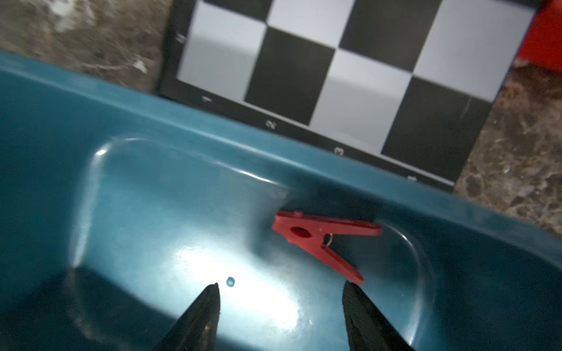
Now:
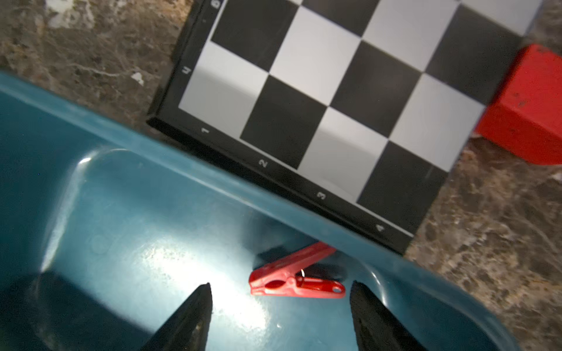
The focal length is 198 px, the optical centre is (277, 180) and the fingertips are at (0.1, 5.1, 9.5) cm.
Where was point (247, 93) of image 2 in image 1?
[246, 51]
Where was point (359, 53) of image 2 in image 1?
out of view
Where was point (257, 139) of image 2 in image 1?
[262, 99]
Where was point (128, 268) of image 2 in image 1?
[152, 257]
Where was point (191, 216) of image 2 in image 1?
[206, 199]
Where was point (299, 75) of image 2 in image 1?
[301, 19]
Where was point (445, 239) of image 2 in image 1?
[493, 192]
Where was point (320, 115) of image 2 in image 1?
[328, 61]
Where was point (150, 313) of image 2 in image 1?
[176, 300]
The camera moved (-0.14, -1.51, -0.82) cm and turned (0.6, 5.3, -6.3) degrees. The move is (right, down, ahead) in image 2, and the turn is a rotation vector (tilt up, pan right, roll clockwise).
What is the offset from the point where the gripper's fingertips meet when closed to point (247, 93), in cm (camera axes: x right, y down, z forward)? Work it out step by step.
Match in image 1: (246, 51)
Lens distortion: small
With the camera's turn undone = (246, 51) rotated by (-0.6, -5.3, 6.3) degrees = (242, 48)
Disparity in y = 48 - 93 = -45 px
Pixels from centre = 48 - 180 = -132 px
Depth = (focal length * move down - pixels from centre * move ahead) / disparity = (198 * (-1.51) - (-132) * (-0.82)) / (-45) = (-298.98 - 108.24) / (-45) = -407.22 / (-45) = 9.0 cm
Right of the camera ~ -1.4 cm
Down from the camera ~ -3.7 cm
From the fingertips = (right, down, depth) - fingertips = (-1.4, -3.7, 9.0) - (0.1, 5.1, 9.5) = (-1.5, -8.8, -0.5) cm
Would the fingertips close on that exact spot? no
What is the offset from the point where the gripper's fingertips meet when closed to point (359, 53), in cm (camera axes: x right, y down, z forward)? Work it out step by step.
Match in image 1: out of view, so can't triangulate
Depth ~ 9.1 cm
Right of the camera ~ 3.8 cm
Down from the camera ~ -5.5 cm
From the fingertips = (right, down, depth) - fingertips = (3.8, -5.5, 9.1) - (0.1, 5.1, 9.5) = (3.7, -10.6, -0.4) cm
Would the fingertips close on that exact spot? no
